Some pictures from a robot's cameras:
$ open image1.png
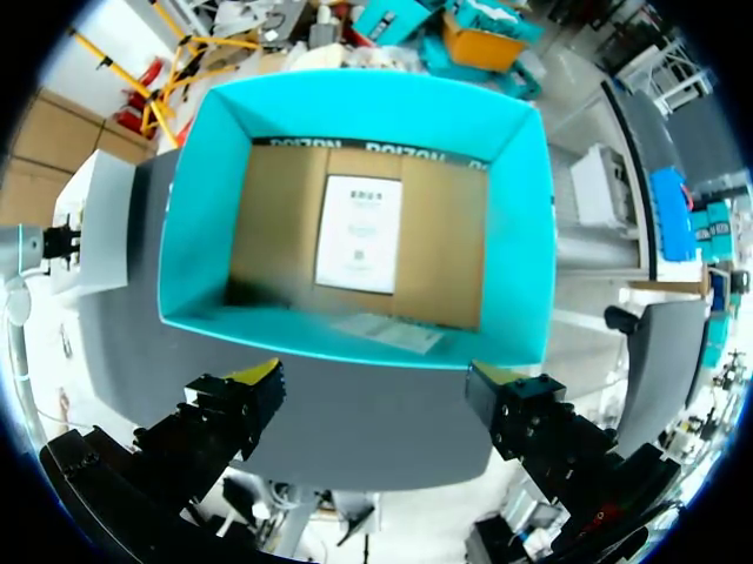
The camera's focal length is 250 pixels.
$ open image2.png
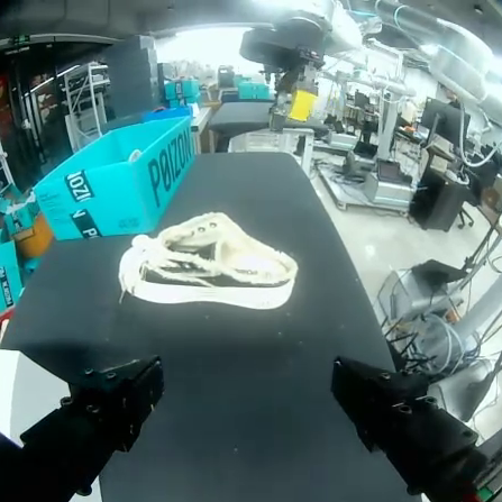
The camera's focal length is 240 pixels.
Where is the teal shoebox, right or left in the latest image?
left
